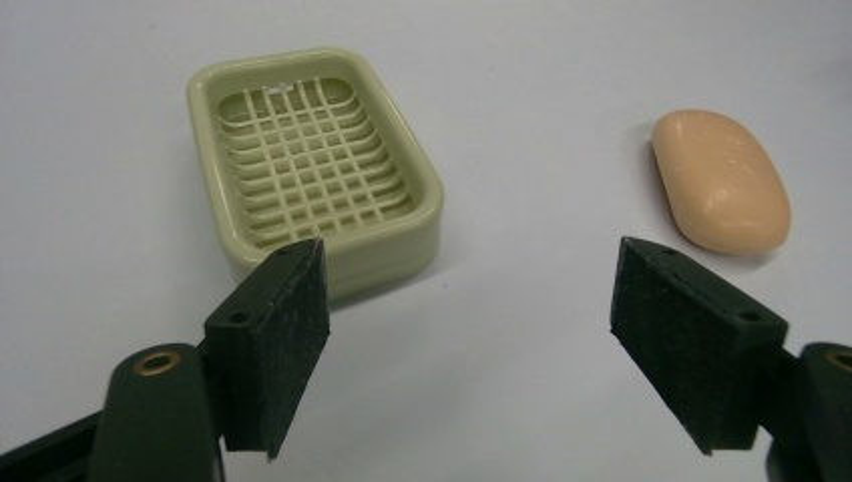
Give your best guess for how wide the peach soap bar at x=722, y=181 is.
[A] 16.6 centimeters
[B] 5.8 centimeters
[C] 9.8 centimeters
[B] 5.8 centimeters
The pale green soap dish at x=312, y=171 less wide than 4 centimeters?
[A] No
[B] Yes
[A] No
